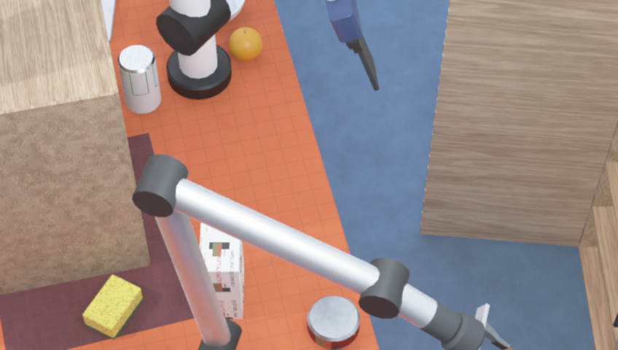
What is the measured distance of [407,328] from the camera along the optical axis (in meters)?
2.902

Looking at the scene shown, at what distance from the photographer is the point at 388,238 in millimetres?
3042

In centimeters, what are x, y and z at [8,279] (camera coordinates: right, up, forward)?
(-48.9, -17.0, 208.6)

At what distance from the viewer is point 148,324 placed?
208.5 centimetres

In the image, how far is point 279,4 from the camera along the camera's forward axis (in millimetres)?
3480

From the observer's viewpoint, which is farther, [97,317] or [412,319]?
[97,317]

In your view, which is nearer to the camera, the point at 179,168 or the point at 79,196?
the point at 179,168

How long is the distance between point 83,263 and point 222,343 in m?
0.353

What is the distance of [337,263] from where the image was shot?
5.285ft

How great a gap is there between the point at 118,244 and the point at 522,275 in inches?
47.98

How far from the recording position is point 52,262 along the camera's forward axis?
2075mm

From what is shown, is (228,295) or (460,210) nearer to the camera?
(228,295)

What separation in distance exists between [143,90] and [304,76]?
43.01 inches

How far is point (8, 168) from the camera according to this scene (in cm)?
185.6

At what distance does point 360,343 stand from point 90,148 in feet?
1.788

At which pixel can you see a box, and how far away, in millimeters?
(224, 269), 1971 millimeters

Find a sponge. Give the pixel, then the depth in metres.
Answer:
(113, 307), 2.061 metres

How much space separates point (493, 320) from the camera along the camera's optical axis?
291.4 cm

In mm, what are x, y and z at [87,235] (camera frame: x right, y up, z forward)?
(-351, -96, 2037)
